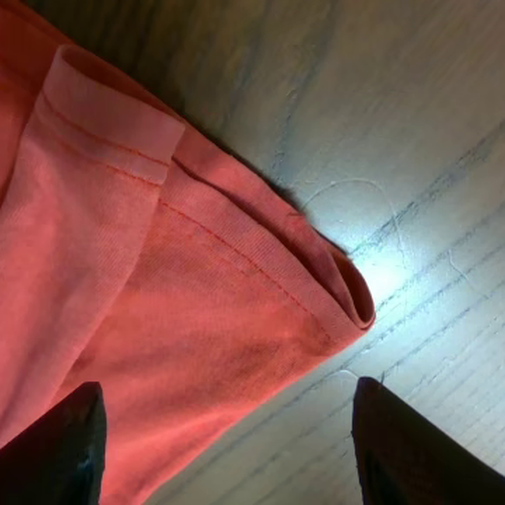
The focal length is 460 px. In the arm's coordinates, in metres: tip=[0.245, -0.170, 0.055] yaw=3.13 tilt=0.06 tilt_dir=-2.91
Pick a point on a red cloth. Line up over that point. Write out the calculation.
Red cloth: pixel (38, 247)
Where the gripper would land: (215, 277)
Offset right in the picture ≈ -0.055 m
Offset up in the picture ≈ 0.014 m
Picture right, in the arm's axes = (cos(yaw), sin(yaw)) = (cos(3.13), sin(3.13)) = (-1.000, 0.012)
Picture up, in the arm's axes = (-sin(yaw), cos(yaw)) = (-0.012, -1.000)
Move = offset right × picture right + offset up × picture up = -0.055 × (-1.000, 0.012) + 0.014 × (-0.012, -1.000) = (0.055, -0.015) m
New position = tip + move = (0.245, -0.170) + (0.055, -0.015) = (0.300, -0.185) m
Length of the move = √(0.055² + (-0.015)²) = 0.057 m
Lined up before the move (within 0.02 m)? 0.057 ≥ 0.02, so no
